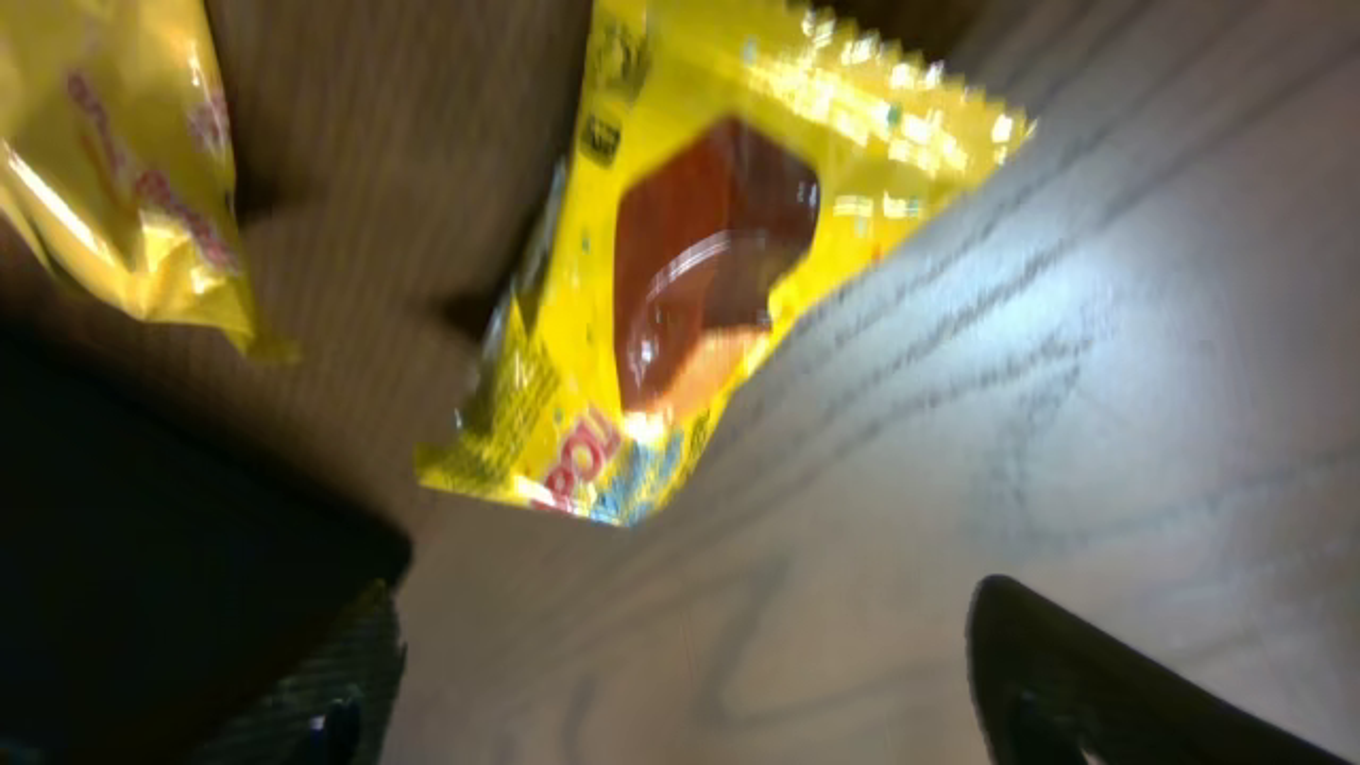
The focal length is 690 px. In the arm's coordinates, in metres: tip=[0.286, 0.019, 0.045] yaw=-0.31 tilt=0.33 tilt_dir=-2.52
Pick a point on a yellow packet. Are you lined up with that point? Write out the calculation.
Yellow packet: at (780, 141)
Going straight down, the gripper lands at: (719, 428)
Error right in the picture ≈ 0.006 m
Error up in the picture ≈ 0.056 m
Picture right, in the arm's axes = (cos(yaw), sin(yaw)) = (cos(-0.31), sin(-0.31)) = (0.952, -0.305)
Picture up, in the arm's axes = (-sin(yaw), cos(yaw)) = (0.305, 0.952)
Move = error right * picture right + error up * picture up = 0.006 * (0.952, -0.305) + 0.056 * (0.305, 0.952) = (0.023, 0.051) m
New position = tip + move = (0.286, 0.019) + (0.023, 0.051) = (0.309, 0.070) m
Distance to move = sqrt(0.023^2 + 0.051^2) = 0.056 m
Lined up (within 0.02 m)? 0.056 >= 0.02, so no
